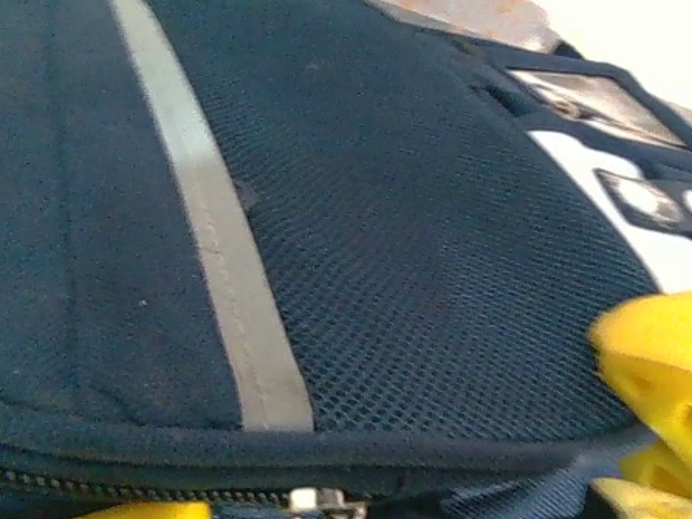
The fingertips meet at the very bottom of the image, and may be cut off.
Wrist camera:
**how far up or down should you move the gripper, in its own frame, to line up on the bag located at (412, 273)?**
2.5 centimetres up

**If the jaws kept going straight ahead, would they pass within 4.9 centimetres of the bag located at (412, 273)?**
yes

